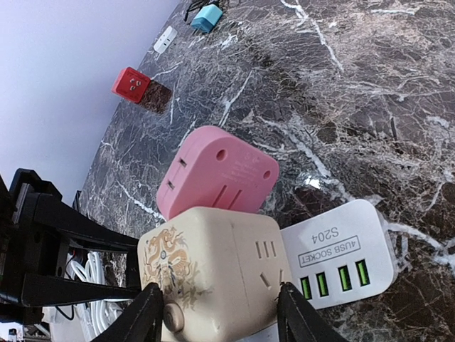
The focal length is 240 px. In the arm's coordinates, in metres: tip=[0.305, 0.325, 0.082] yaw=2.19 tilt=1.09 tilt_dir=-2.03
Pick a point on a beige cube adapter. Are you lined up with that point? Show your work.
Beige cube adapter: at (217, 261)
Where the gripper would land if lowered straight down: (221, 295)
Gap right in the picture ≈ 0.010 m
Gap up in the picture ≈ 0.012 m
Picture right, in the arm's axes = (cos(yaw), sin(yaw)) = (cos(2.19), sin(2.19)) = (-0.580, 0.814)
Picture up, in the arm's axes = (-sin(yaw), cos(yaw)) = (-0.814, -0.580)
Move = gap right × picture right + gap up × picture up = 0.010 × (-0.580, 0.814) + 0.012 × (-0.814, -0.580) = (-0.016, 0.001) m
Goal = tip + move = (0.305, 0.325) + (-0.016, 0.001) = (0.289, 0.326) m
Distance to move = √((-0.016)² + 0.001²) = 0.016 m
Lined up (within 0.02 m)? 0.016 < 0.02, so yes
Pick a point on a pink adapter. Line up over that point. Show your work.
Pink adapter: at (217, 171)
Where the gripper would land if lowered straight down: (221, 295)
Gap right in the picture ≈ -0.004 m
Gap up in the picture ≈ 0.060 m
Picture right, in the arm's axes = (cos(yaw), sin(yaw)) = (cos(2.19), sin(2.19)) = (-0.580, 0.814)
Picture up, in the arm's axes = (-sin(yaw), cos(yaw)) = (-0.814, -0.580)
Move = gap right × picture right + gap up × picture up = -0.004 × (-0.580, 0.814) + 0.060 × (-0.814, -0.580) = (-0.047, -0.038) m
Goal = tip + move = (0.305, 0.325) + (-0.047, -0.038) = (0.258, 0.287) m
Distance to move = √((-0.047)² + (-0.038)²) = 0.060 m
Already lined up (within 0.02 m)? 0.060 ≥ 0.02, so no
